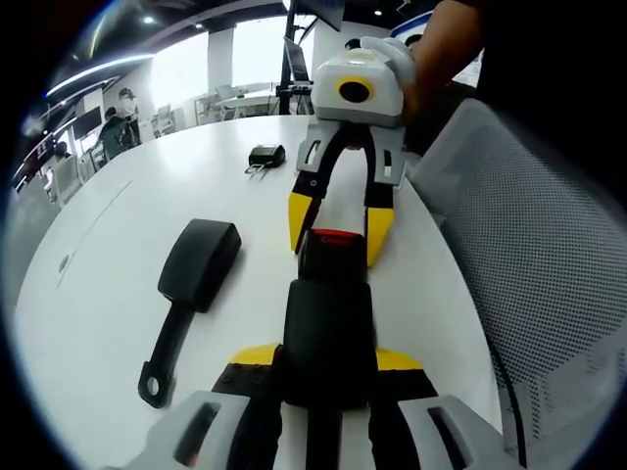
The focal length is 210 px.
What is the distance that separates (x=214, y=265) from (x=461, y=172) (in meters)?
0.303

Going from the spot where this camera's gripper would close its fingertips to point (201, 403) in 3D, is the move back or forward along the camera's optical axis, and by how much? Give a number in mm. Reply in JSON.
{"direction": "back", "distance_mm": 67}

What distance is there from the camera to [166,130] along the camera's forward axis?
2765 millimetres

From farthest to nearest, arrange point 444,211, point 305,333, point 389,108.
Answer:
point 444,211, point 389,108, point 305,333

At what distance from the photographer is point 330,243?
150mm

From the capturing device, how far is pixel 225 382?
66 mm

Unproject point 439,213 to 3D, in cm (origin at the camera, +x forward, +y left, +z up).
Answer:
(25.4, -16.4, 5.0)

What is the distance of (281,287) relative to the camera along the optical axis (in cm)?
15.7

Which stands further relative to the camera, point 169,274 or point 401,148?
point 401,148

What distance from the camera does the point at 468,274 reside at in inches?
7.45

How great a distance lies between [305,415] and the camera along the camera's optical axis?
0.311ft

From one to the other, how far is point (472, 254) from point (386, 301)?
0.425ft

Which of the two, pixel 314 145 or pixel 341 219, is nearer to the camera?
pixel 314 145

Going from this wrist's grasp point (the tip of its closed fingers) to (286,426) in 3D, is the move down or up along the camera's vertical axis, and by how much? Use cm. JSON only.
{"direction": "down", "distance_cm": 4.7}

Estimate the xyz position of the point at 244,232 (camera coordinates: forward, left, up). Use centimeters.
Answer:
(19.5, 7.7, 1.7)

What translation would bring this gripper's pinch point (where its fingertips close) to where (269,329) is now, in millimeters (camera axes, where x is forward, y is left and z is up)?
(18, 40, 3)

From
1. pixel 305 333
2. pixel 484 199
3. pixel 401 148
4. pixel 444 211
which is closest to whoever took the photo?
pixel 305 333

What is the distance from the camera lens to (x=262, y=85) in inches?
127.84

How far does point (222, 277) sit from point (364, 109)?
0.174 m

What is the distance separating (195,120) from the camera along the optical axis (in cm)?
314.6

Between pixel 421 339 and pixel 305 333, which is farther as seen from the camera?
pixel 421 339

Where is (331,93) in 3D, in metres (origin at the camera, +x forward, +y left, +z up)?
(0.123, -0.007, 0.117)

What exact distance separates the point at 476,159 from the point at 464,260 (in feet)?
0.441

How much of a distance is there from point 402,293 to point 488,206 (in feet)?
0.491

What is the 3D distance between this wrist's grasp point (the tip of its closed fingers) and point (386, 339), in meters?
0.046

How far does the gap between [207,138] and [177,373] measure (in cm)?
54.9

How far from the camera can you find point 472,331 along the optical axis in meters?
0.134
